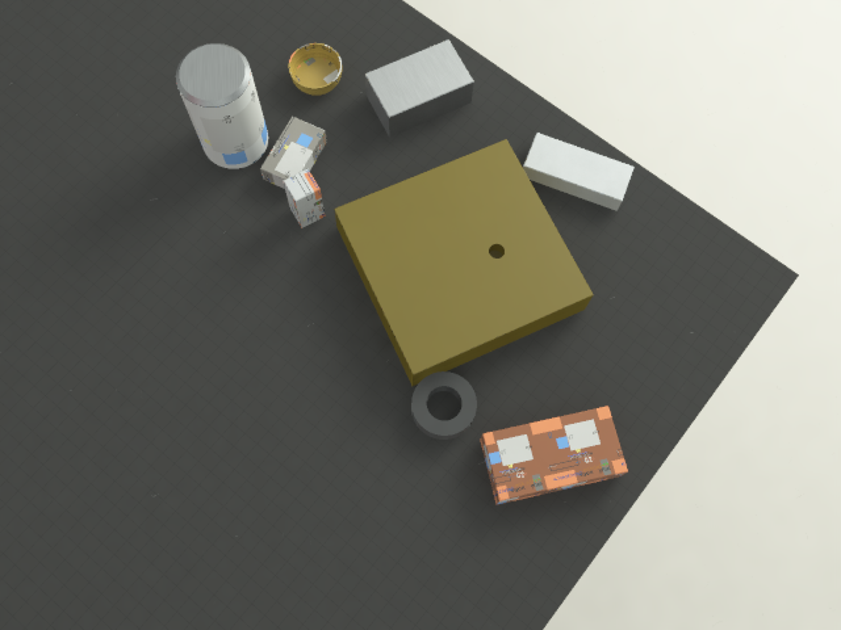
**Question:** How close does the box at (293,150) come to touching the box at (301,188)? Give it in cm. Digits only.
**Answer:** 1.1

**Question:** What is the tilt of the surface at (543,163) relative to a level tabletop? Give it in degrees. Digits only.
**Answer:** 1

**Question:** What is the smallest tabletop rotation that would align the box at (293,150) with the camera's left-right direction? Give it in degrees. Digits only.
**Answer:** 64

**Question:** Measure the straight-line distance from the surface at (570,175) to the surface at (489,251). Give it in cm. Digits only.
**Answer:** 11.8

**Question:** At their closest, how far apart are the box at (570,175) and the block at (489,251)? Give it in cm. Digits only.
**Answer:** 0.8

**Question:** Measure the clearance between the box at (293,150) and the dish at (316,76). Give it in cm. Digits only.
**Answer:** 3.5

